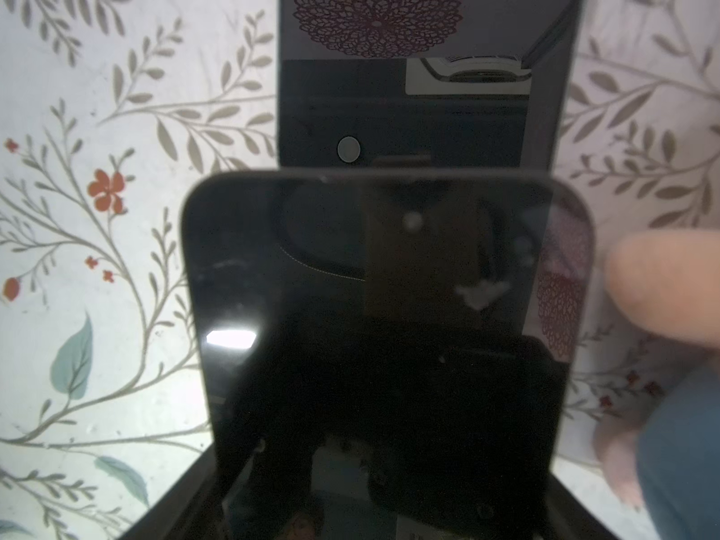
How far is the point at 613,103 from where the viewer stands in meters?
0.07

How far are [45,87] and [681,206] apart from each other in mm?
183

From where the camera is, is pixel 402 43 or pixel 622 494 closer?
pixel 402 43

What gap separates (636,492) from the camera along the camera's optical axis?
0.09m

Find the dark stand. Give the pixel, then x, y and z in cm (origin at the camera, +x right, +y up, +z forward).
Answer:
(418, 107), at (1.5, 3.8, 7.4)

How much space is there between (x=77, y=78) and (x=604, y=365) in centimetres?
17.4

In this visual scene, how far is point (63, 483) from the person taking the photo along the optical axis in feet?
0.40

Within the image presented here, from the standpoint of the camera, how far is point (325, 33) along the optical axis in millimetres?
73

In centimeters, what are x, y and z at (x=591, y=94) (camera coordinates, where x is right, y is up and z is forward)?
(6.0, 4.2, 7.4)

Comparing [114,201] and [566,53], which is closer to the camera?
[566,53]

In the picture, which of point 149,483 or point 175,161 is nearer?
point 175,161

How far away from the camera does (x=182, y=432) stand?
0.11 metres

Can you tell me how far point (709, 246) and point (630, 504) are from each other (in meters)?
0.08

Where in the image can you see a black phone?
[385,304]

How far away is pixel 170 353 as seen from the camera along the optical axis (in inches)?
4.14

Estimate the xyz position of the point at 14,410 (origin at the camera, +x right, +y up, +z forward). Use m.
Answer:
(-0.128, -0.049, 0.118)

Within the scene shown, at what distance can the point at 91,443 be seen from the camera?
11.7 cm

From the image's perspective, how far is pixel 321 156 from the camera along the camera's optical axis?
0.08m
